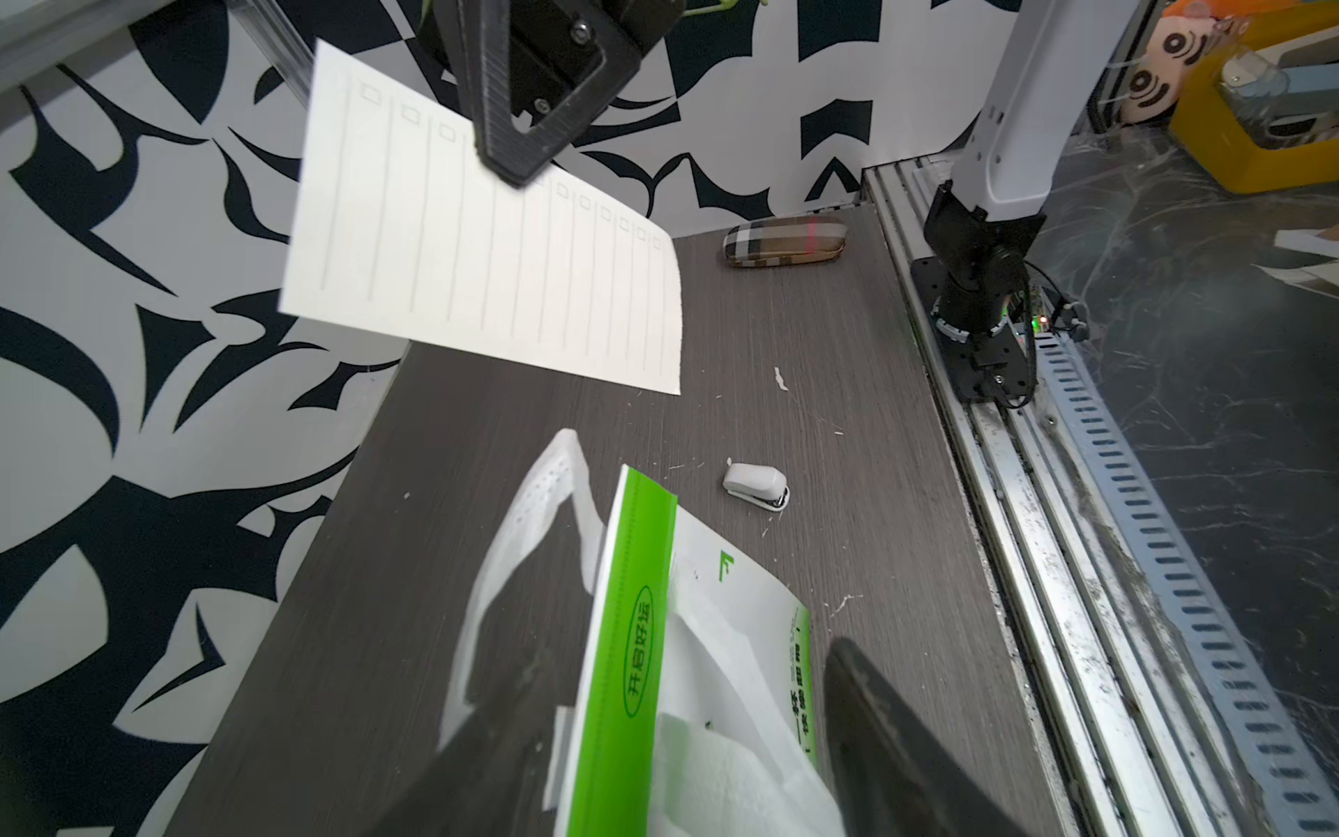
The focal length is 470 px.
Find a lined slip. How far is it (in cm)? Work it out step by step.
Location: (537, 274)
Edges: (301, 177), (675, 255)
Span in the image = √((675 - 301)² + (255 - 177)²) = 382 px
Actual span ≈ 13.4 cm
Depth = focal length · actual span / span in the image = 470 · 13.4 / 382 = 16.5 cm
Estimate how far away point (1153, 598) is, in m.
0.342
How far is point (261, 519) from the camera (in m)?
0.531
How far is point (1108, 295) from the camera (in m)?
0.493
